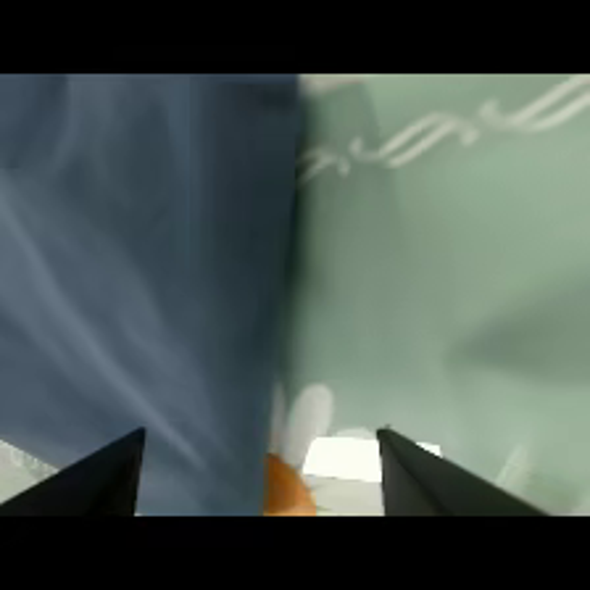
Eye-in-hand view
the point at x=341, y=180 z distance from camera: 17.7 centimeters.
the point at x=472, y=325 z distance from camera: 17.3 centimeters.
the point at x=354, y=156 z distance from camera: 17.2 centimeters.
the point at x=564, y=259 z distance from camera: 15.0 centimeters.
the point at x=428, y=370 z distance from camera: 18.9 centimeters.
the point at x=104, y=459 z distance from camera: 16.4 centimeters.
